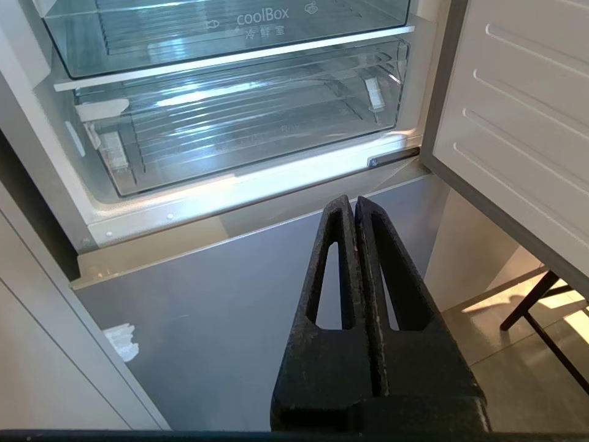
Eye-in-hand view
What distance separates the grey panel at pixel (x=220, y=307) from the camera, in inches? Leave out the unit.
25.1
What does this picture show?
A black two-fingered gripper in front of an open refrigerator with clear, empty-looking drawers, its door swung out to the right.
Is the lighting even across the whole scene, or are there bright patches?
There are bright patches, with light glinting off shiny surfaces and falling on the floor.
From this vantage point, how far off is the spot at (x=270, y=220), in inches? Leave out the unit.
22.7
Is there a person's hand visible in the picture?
No, no hand is visible.
